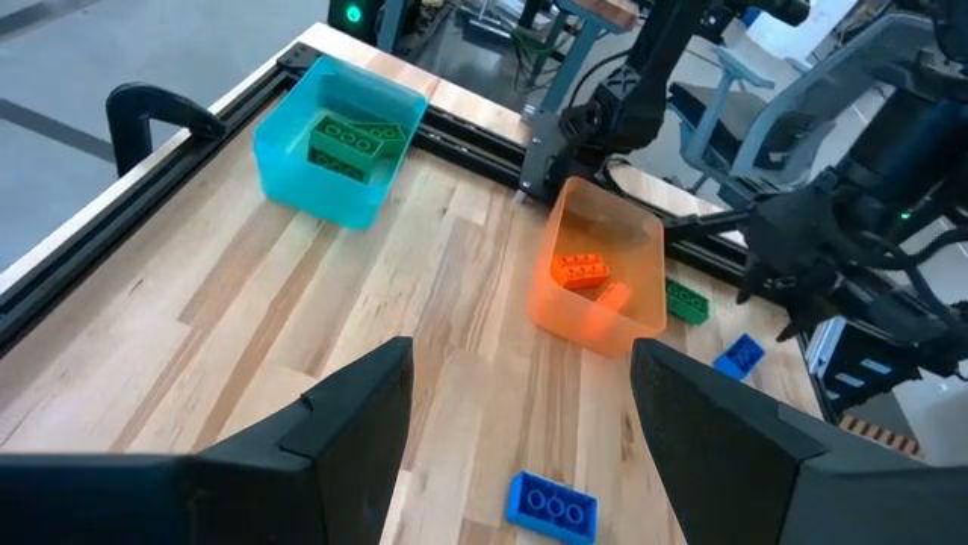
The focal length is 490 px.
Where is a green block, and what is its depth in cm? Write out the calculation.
Pixel: (341, 141)
Endpoints: (312, 130), (374, 161)
Apparent span = sqrt((374 - 312)^2 + (161 - 130)^2) = 69 px
Real span: about 6.9 cm
Depth = focal length * real span / apparent span = 490 * 6.9 / 69 = 49.0 cm
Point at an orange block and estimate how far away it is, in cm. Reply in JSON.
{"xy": [580, 271], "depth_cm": 53.0}
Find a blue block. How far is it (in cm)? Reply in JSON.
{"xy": [552, 509], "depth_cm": 36.2}
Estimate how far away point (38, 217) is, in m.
1.28
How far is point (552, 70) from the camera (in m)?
2.62
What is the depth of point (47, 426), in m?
0.29
